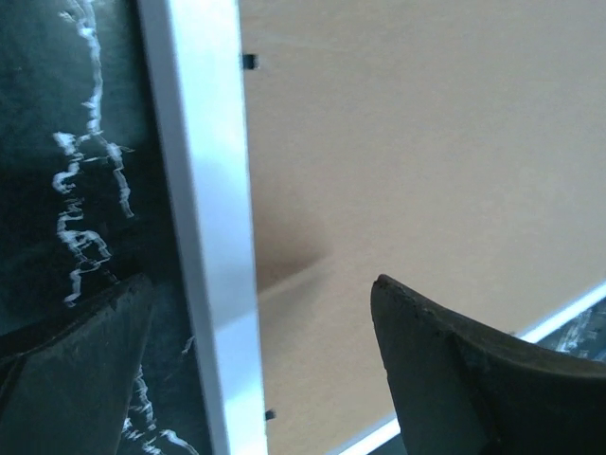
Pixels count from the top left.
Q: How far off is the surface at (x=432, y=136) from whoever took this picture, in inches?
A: I'd estimate 7.5 inches.
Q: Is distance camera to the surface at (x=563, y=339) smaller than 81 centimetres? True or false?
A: True
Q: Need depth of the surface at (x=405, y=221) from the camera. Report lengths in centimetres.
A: Maybe 20.4 centimetres.
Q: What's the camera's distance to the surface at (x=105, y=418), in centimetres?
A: I'd say 10.4 centimetres.
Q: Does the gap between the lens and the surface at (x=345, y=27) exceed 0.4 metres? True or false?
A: False
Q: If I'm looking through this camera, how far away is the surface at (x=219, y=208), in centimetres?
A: I'd say 13.2 centimetres.
